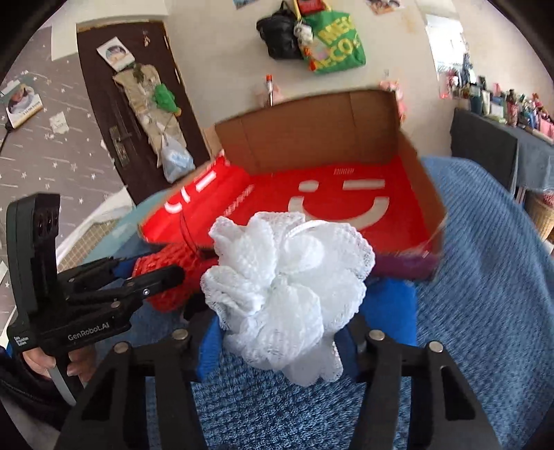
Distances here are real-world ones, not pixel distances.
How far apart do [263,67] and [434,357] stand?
4.921 feet

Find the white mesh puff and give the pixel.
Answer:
(287,290)

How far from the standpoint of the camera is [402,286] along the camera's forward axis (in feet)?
0.47

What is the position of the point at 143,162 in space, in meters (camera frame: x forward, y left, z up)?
(1.066, 0.838, 0.488)

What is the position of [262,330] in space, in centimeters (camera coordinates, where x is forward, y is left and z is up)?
(8.8, 0.7, -4.0)

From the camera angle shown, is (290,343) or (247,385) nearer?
(290,343)

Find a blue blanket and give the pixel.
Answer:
[485, 277]

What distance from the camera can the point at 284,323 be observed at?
3.40 inches

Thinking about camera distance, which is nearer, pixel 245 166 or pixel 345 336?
pixel 345 336

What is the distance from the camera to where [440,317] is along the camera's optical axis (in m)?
0.12

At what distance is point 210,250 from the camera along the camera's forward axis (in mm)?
199

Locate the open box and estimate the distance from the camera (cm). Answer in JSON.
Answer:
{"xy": [411, 155], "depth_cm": 18.9}

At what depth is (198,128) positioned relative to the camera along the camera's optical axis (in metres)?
1.46

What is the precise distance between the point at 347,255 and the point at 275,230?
38 mm

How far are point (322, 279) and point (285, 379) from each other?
8.7 centimetres

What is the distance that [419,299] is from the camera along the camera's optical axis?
139mm

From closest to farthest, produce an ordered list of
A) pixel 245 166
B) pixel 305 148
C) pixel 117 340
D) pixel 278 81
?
pixel 117 340 < pixel 305 148 < pixel 245 166 < pixel 278 81

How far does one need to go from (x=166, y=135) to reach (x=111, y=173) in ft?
1.46

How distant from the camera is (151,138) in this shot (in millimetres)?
1049

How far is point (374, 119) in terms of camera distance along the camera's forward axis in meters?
0.28

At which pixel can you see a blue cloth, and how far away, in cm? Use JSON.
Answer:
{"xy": [391, 305], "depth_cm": 13.2}
